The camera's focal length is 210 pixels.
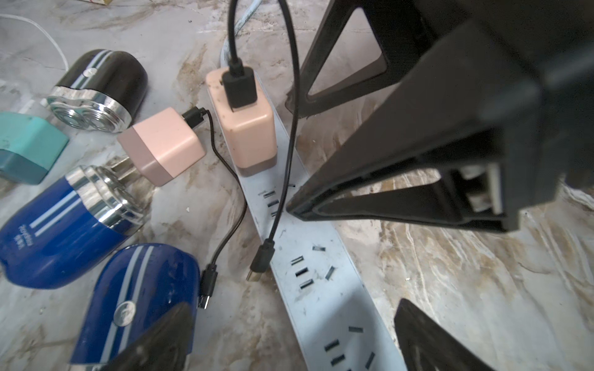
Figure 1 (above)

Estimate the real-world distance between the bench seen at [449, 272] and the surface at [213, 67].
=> 0.267 m
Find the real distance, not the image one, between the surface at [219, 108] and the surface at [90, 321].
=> 0.117 m
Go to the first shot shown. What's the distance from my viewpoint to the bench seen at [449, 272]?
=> 0.142 m
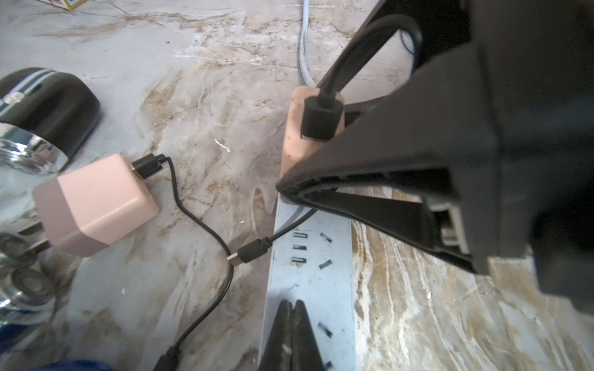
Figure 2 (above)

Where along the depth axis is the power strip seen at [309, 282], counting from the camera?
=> 0.105 m
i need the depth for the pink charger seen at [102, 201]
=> 0.113 m
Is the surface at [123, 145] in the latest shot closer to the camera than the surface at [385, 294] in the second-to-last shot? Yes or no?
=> no
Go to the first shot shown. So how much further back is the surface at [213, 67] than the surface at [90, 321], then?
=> 0.113 m
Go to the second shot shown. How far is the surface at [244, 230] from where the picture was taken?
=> 0.140 m
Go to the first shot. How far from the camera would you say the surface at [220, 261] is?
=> 0.143 m
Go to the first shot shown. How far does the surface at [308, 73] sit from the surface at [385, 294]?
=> 0.138 m
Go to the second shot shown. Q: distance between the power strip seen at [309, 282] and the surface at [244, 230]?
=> 0.057 m
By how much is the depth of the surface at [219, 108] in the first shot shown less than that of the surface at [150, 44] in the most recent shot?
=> 0.111 m
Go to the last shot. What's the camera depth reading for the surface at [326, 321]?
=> 0.098 m
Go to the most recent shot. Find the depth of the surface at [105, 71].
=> 0.187 m
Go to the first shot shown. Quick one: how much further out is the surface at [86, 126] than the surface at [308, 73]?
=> 0.055 m
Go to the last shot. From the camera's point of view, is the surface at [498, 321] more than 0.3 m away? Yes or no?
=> no
